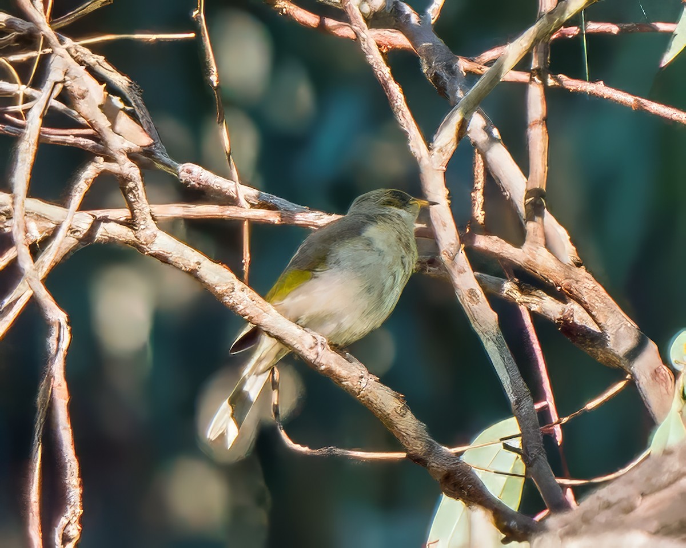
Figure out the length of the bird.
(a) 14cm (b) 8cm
a
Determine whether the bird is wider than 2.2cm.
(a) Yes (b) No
a
